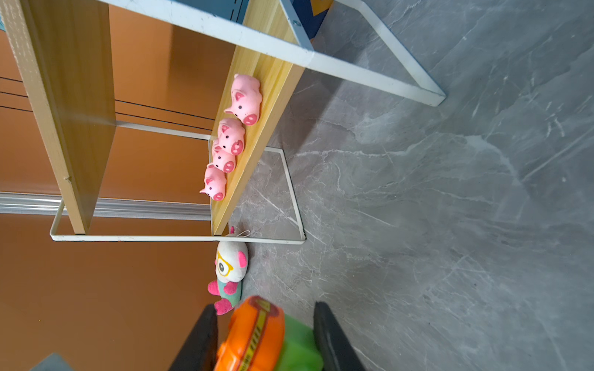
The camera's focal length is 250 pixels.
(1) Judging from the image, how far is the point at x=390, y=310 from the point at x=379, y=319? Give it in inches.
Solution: 0.8in.
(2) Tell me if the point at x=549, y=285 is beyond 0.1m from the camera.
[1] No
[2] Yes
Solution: 2
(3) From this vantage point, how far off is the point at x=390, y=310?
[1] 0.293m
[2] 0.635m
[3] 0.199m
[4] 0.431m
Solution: 1
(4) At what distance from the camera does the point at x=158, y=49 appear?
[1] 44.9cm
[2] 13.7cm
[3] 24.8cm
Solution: 1
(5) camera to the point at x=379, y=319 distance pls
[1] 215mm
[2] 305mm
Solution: 2
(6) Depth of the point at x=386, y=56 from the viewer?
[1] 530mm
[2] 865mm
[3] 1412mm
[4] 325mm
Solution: 4
